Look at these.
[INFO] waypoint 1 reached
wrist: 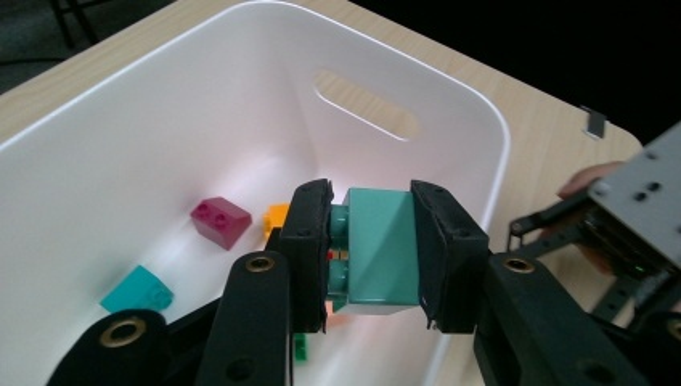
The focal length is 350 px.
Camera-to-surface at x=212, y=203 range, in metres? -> 0.265 meters
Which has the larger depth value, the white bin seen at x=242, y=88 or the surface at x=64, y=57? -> the surface at x=64, y=57
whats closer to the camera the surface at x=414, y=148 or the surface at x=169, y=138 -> the surface at x=169, y=138
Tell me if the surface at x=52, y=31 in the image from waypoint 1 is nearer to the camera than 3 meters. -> yes
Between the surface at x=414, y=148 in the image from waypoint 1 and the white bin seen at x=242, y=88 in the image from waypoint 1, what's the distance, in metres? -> 0.132 meters
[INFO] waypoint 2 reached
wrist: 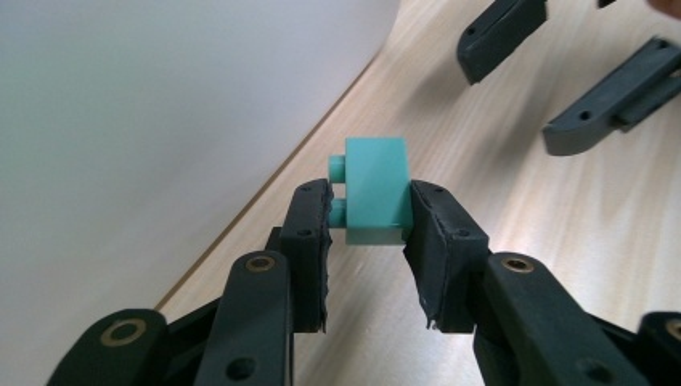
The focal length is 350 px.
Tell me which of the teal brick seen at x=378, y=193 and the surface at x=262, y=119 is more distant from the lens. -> the surface at x=262, y=119
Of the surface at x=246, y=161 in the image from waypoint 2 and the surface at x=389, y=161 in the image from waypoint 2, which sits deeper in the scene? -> the surface at x=246, y=161 in the image from waypoint 2
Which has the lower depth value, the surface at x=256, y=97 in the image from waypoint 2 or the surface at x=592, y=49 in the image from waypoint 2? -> the surface at x=256, y=97 in the image from waypoint 2
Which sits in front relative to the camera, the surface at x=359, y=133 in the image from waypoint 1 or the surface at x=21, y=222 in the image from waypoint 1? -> the surface at x=21, y=222 in the image from waypoint 1
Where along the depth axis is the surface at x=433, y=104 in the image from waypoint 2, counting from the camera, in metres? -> 0.182 meters
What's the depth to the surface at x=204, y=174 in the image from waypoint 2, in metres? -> 0.101 meters
